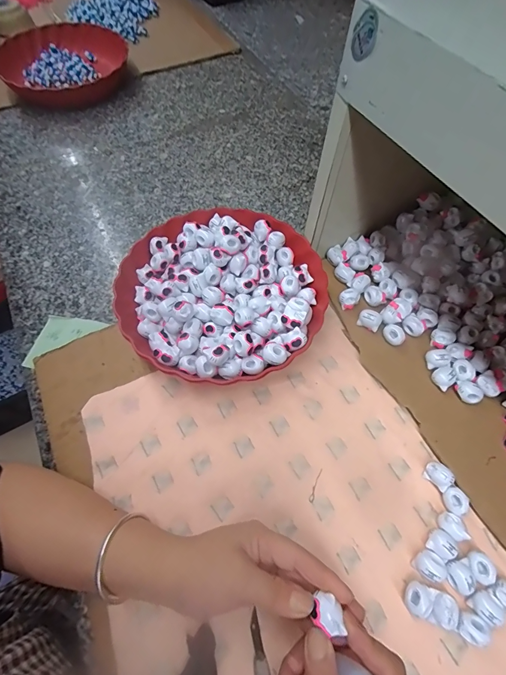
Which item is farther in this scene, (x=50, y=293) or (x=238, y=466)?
(x=50, y=293)

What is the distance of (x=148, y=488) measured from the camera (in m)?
0.338

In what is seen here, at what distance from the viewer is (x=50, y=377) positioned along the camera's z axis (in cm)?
39.3

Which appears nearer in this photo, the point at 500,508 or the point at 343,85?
the point at 343,85

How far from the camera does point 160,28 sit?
762 mm

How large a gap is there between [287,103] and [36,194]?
481 millimetres

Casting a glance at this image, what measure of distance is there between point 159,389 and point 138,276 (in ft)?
0.454

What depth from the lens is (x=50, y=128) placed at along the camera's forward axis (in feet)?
1.964

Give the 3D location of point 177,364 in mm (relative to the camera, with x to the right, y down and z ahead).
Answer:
(-81, 29, 366)

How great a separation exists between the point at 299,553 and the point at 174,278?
11.67 inches

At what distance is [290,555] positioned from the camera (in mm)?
250

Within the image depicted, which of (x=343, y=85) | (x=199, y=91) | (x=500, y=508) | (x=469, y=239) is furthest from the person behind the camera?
(x=199, y=91)

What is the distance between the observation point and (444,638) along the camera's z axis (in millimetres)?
286

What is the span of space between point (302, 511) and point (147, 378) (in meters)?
0.215

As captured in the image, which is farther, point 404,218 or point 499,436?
point 404,218

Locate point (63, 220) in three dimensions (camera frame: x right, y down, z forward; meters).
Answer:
(-0.281, -0.173, 0.505)

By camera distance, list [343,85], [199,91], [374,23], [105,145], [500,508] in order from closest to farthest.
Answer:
[374,23], [343,85], [500,508], [105,145], [199,91]

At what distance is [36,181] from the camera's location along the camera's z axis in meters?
0.540

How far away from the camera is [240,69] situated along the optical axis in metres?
0.705

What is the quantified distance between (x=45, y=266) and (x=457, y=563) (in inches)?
22.54

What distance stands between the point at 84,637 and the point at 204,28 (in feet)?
3.513

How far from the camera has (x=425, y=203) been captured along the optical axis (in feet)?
1.442

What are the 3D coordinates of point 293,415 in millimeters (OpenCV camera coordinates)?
(45, 86, 377)
